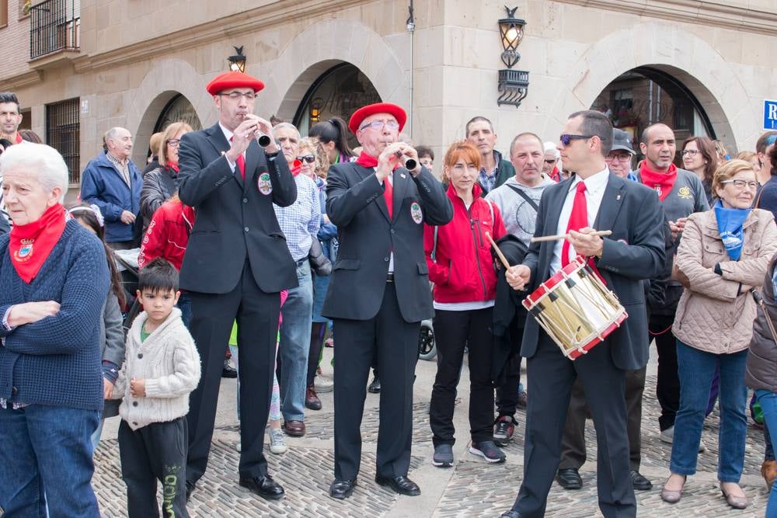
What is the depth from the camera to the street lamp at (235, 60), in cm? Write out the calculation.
Opposite edges: (240, 45), (241, 72)
True size across the view ≈ 40.1 cm
Apparent size = √((241 − 240)² + (72 − 45)²) = 27 px
Focal length ≈ 870 px
Distance = focal length × true size ÷ apparent size = 870 × 40.1 ÷ 27 = 1292.1 cm
